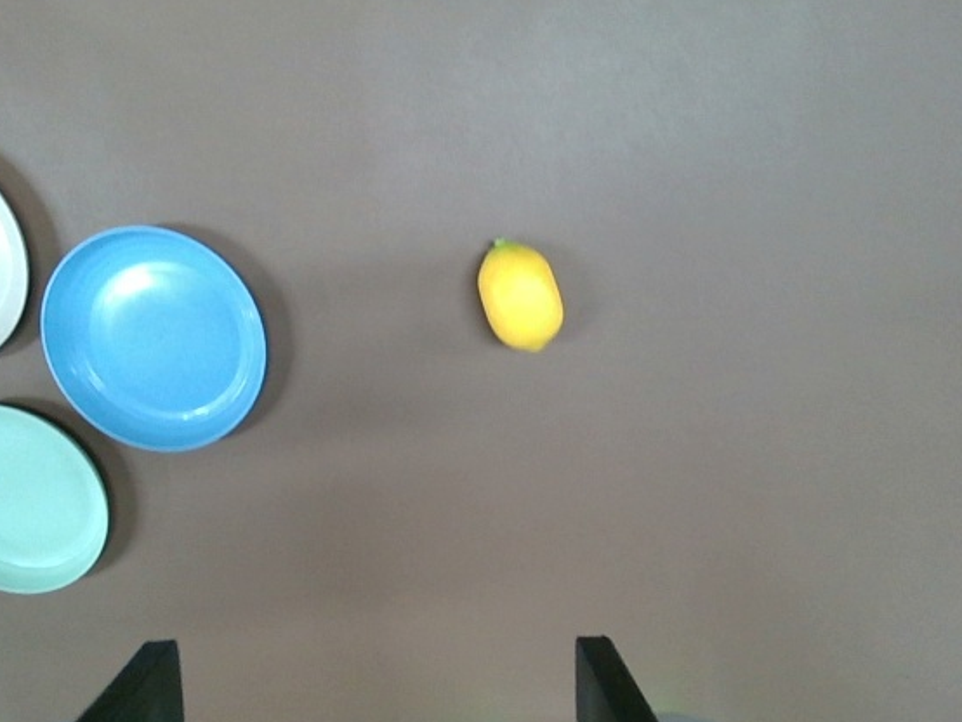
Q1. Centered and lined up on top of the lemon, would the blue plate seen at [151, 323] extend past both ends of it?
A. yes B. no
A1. A

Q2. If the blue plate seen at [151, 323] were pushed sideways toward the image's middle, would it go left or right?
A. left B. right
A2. B

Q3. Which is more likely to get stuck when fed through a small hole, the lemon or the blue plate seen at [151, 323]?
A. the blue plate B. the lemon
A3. A

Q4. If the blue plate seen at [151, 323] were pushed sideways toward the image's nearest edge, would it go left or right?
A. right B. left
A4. B

